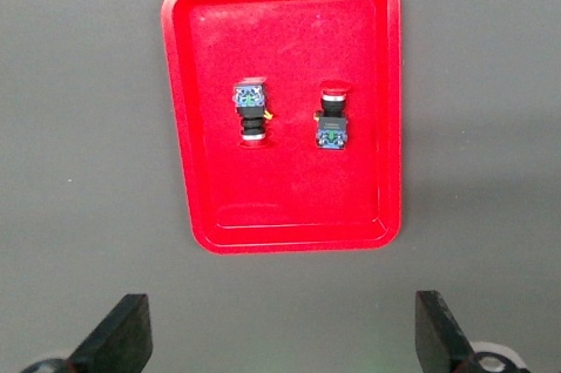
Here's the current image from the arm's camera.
1. Determine the axial distance between the fingertips and the red tray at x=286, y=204. Answer in a sentence.
Along the gripper's pointing direction, the red tray lies ahead of the fingertips by 42.9 centimeters.
2. gripper axis vs the red tray: inside 3 centimeters?
no
